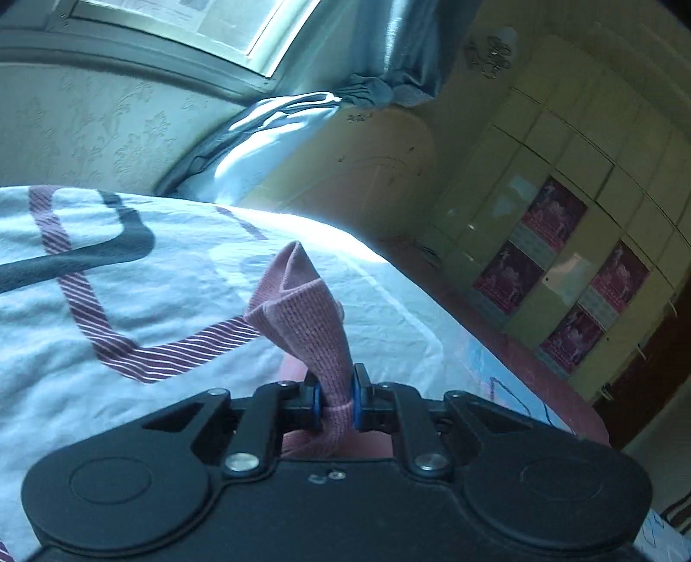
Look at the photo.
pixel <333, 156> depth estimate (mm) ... 861
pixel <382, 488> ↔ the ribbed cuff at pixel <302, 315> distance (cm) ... 6.8
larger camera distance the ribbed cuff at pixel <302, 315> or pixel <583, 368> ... pixel <583, 368>
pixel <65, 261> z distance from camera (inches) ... 6.8
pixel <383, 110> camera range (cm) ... 87.5
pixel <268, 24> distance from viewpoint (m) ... 0.566
